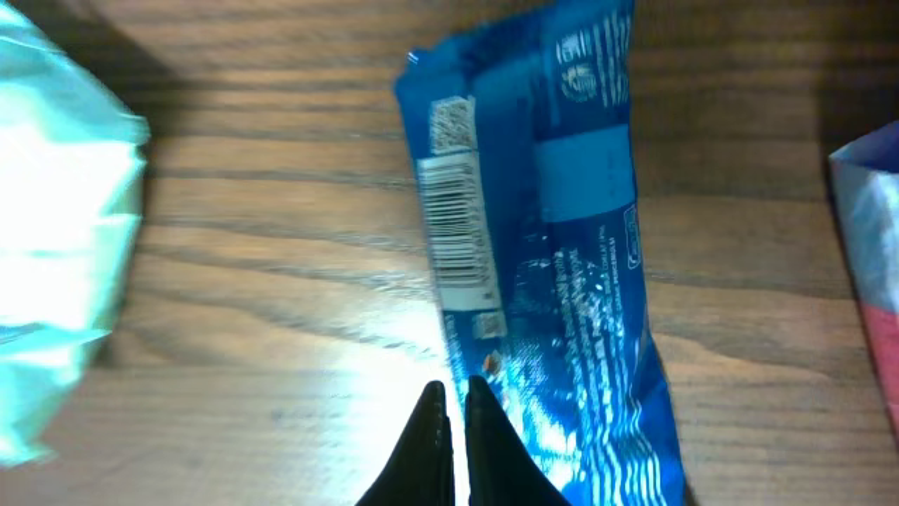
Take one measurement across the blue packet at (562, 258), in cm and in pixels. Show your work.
Real span: about 4.9 cm
Endpoints: (431, 273), (641, 250)
Span in pixels = sqrt((641 - 431)^2 + (273 - 250)^2) = 211 px
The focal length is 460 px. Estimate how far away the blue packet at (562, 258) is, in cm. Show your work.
Depth = focal length * real span / span in pixels = 460 * 4.9 / 211 = 10.7 cm
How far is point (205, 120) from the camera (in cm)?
13.8
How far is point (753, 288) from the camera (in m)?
0.12
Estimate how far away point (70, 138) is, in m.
0.11
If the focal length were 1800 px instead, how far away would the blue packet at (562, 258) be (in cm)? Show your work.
Depth = focal length * real span / span in pixels = 1800 * 4.9 / 211 = 41.8 cm
